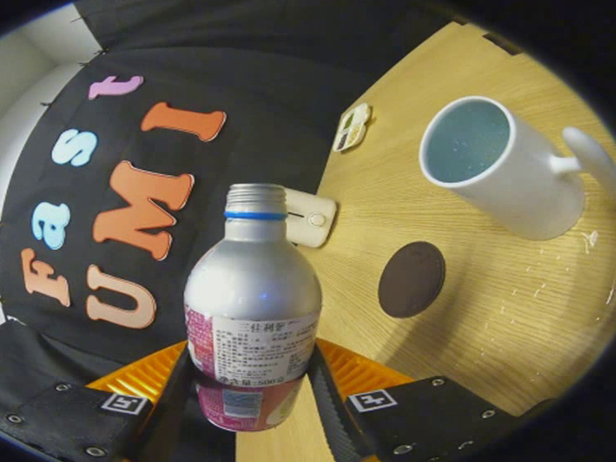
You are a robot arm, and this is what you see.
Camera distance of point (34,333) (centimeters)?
About 67.7cm from the camera.
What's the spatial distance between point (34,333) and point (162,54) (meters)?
It's about 1.619m.
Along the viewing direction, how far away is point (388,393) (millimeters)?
77mm.
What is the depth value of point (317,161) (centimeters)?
I'd estimate 97.3cm.
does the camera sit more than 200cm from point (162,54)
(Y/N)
N
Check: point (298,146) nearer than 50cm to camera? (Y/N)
N
